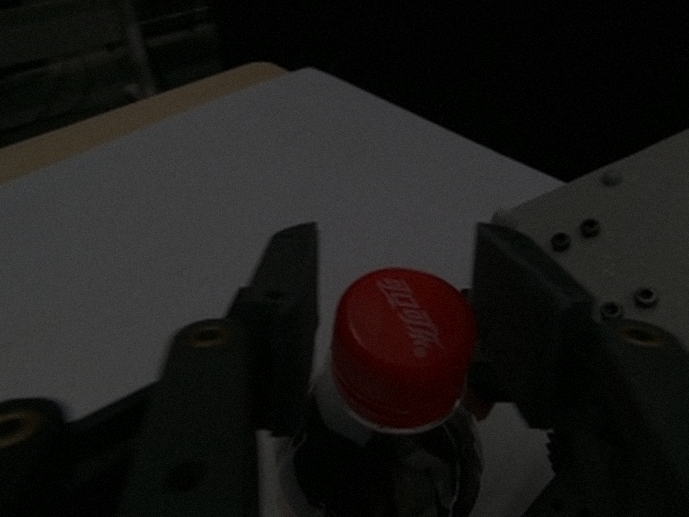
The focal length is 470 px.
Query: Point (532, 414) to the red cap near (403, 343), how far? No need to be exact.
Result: 1 in
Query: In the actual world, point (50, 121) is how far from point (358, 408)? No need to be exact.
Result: 73 in
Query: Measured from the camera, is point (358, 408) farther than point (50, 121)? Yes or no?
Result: no
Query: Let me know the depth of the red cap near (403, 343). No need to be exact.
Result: 4 in
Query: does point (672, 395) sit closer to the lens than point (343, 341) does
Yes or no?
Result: yes
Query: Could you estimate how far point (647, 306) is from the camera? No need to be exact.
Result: 4 in
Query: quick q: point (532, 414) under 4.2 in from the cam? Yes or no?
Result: yes
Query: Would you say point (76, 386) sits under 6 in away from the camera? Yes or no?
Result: no
